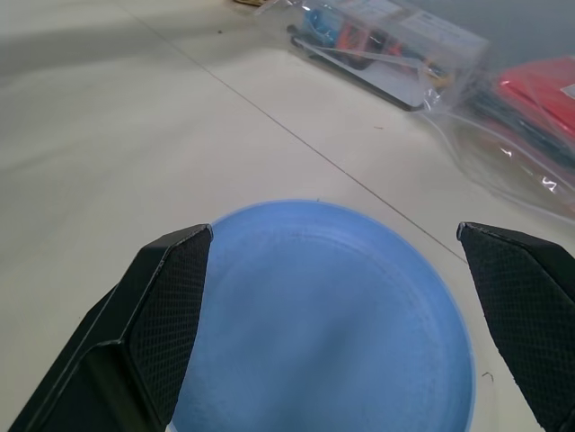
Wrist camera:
Next: depth of the spot at (x=549, y=188) minus depth of the spot at (x=369, y=305). Report lengths in cm. Digits only.
12.2
Figure out whether the spot at (x=545, y=99) or the spot at (x=410, y=228) is nearer the camera.
spot at (x=410, y=228)
Tell me if the spot at (x=233, y=16) is beyond 20cm from the camera. True or false?
True
Distance from camera to the spot at (x=248, y=229): does it exceed 60cm? True or false?
False
